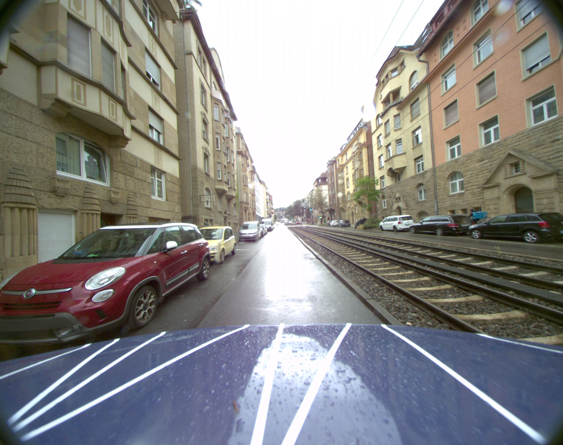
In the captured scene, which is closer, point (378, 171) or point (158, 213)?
point (158, 213)

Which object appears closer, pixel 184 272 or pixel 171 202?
pixel 184 272

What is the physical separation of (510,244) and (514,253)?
3.04 meters

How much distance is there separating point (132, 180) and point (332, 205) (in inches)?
2167

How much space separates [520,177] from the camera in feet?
43.4

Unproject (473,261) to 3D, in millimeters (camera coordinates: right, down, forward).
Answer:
(6800, 1300, 7055)

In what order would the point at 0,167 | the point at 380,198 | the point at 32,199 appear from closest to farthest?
the point at 0,167, the point at 32,199, the point at 380,198

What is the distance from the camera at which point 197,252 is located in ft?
17.1

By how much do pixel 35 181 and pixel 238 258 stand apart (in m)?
7.10

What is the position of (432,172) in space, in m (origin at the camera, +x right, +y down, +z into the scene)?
(15.91, -5.58, 21.01)

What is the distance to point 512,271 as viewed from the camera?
5830 millimetres

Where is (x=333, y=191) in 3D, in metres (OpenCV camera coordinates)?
(15.03, -9.99, 58.71)

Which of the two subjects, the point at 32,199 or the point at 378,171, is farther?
the point at 378,171

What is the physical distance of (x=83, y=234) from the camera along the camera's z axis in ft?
22.0

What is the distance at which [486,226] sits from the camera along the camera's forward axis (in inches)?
442

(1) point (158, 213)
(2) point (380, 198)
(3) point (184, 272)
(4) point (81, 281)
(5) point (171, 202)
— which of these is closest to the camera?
(4) point (81, 281)

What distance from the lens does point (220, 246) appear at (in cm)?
802

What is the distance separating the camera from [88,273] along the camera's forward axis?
286 centimetres

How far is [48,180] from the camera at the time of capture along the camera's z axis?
5.85 metres

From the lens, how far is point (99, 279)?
8.98 feet

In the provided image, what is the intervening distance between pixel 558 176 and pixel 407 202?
540 inches

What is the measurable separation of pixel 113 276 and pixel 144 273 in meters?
0.43

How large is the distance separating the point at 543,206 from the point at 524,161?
122 inches
